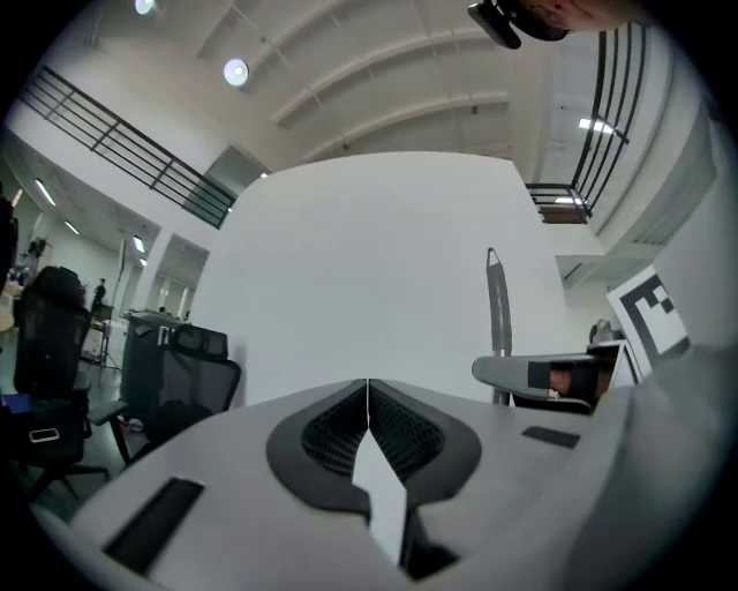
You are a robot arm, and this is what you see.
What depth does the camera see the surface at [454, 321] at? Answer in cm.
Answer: 50.4 centimetres.
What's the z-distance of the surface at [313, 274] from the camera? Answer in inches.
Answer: Roughly 35.1 inches from the viewpoint.
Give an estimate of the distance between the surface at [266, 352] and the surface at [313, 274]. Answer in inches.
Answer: They're about 20.3 inches apart.
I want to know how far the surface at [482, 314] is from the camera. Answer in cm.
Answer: 46.9 centimetres, roughly.
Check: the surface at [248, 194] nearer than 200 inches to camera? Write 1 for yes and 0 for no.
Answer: 1
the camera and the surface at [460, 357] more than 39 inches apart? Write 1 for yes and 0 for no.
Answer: 0
